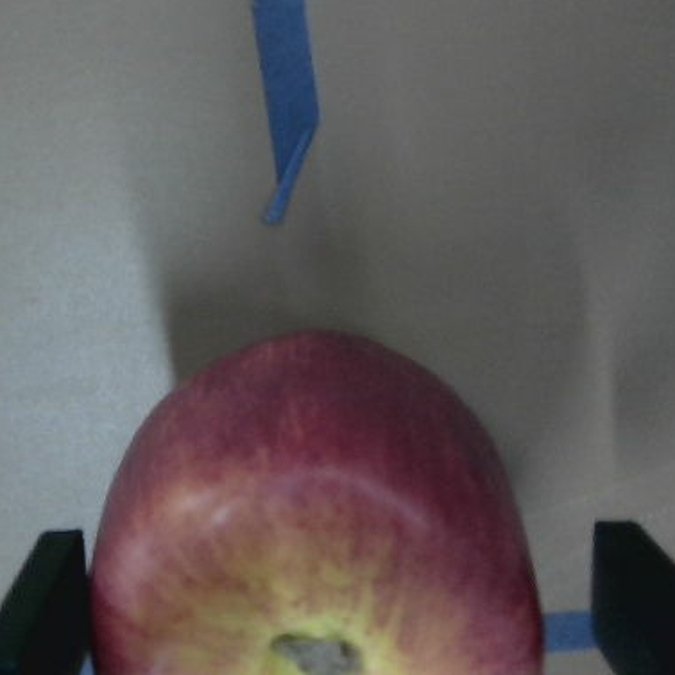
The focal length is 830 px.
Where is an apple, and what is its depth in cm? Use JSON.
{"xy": [310, 518], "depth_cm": 11.2}
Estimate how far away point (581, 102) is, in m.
0.154
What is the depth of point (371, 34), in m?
0.154
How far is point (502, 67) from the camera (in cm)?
15.3
